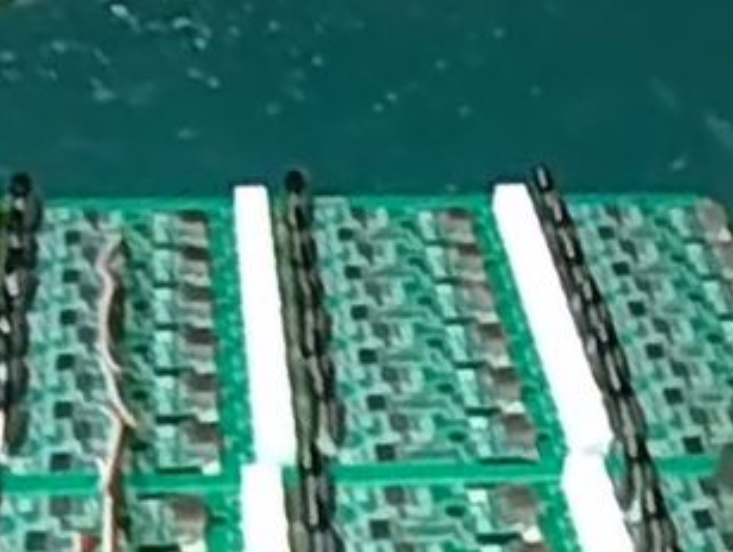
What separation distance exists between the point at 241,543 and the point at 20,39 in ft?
0.715

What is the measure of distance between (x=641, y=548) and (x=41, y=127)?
0.207 meters

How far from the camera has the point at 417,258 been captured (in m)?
0.392

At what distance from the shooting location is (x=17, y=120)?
1.451 ft

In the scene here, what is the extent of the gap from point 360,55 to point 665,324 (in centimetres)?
14.8

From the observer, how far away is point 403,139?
0.448 meters

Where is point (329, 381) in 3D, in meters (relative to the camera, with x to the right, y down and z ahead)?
(-0.008, 0.022, 0.350)

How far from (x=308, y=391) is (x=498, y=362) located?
43mm

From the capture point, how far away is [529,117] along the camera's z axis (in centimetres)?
46.3

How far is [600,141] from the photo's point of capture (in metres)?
0.450

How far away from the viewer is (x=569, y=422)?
0.340 m

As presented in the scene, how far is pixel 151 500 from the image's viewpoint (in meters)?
0.318

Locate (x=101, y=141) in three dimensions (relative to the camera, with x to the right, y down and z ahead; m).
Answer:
(-0.069, -0.035, 0.438)

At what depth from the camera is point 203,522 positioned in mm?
314

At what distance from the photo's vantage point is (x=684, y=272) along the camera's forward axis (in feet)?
1.294

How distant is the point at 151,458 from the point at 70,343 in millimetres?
41

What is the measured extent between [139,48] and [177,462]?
18.2cm

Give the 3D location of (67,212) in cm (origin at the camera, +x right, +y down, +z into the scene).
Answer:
(-7.0, -1.5, 39.8)
